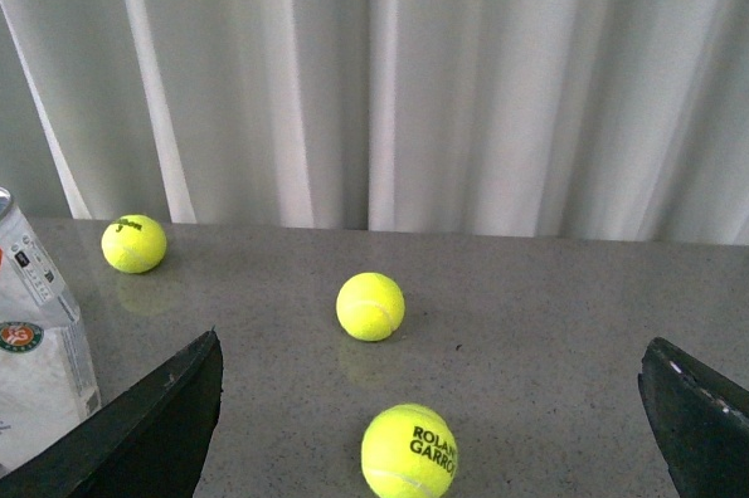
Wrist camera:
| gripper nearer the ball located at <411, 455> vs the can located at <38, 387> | The ball |
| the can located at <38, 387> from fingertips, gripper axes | 232 mm left, then 177 mm down, then 153 mm forward |
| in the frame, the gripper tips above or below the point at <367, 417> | Above |
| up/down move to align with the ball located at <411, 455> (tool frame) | 224 mm down |
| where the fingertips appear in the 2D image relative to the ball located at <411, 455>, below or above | Above |
